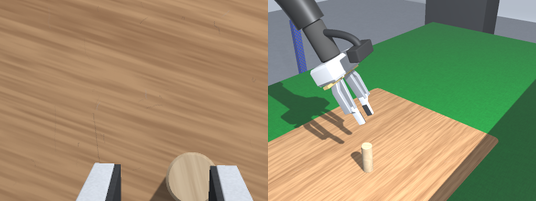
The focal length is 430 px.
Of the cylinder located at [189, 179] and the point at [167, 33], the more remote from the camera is the point at [167, 33].
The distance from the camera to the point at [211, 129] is 25.9 cm.
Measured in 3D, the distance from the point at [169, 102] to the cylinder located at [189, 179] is 8.2 cm.
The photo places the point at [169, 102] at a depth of 26.4 cm.
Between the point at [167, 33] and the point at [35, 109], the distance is 9.4 cm.
